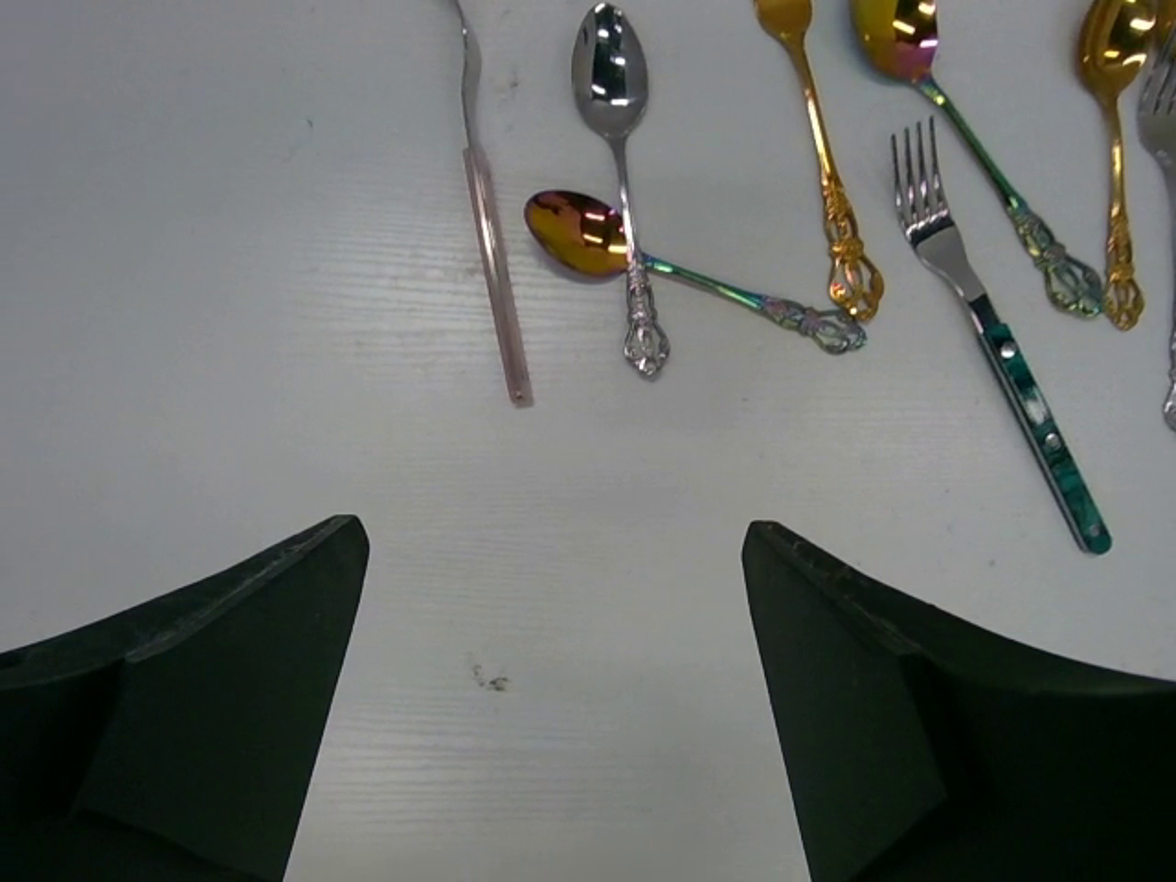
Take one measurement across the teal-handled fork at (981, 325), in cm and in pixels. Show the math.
Real span: about 18.5 cm
Edges: (902, 139), (1058, 504)
Span in the image = sqrt((1058 - 902)^2 + (504 - 139)^2) = 397 px
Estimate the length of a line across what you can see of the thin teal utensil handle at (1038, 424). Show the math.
Real span: about 12.7 cm
Edges: (979, 302), (1100, 553)
Span in the image = sqrt((1100 - 979)^2 + (553 - 302)^2) = 279 px
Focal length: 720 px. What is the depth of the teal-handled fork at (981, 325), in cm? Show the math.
Distance = focal length * real span / span in the image = 720 * 18.5 / 397 = 33.6 cm
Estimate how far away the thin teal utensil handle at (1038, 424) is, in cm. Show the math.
Distance = focal length * real span / span in the image = 720 * 12.7 / 279 = 32.8 cm
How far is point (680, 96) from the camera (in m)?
0.331
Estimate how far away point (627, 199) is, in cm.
32.5
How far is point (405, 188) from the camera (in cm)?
32.4
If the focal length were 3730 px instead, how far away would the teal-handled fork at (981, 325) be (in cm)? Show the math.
Distance = focal length * real span / span in the image = 3730 * 18.5 / 397 = 173.8 cm
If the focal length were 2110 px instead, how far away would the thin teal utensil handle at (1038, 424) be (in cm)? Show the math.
Distance = focal length * real span / span in the image = 2110 * 12.7 / 279 = 96.0 cm
